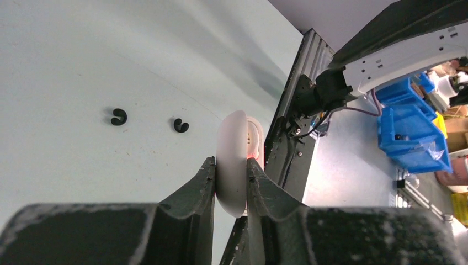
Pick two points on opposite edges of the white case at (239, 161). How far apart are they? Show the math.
Real span ≈ 6.4 cm
Opposite edges: (238, 217), (240, 110)
Span in pixels = √((240 − 238)² + (217 − 110)²) = 107 px
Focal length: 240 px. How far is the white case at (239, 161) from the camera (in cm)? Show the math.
Depth = focal length × real span / span in pixels = 240 × 6.4 / 107 = 14.4 cm
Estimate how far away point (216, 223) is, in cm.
41.0
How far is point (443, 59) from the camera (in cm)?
36.9
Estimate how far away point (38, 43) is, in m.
0.343
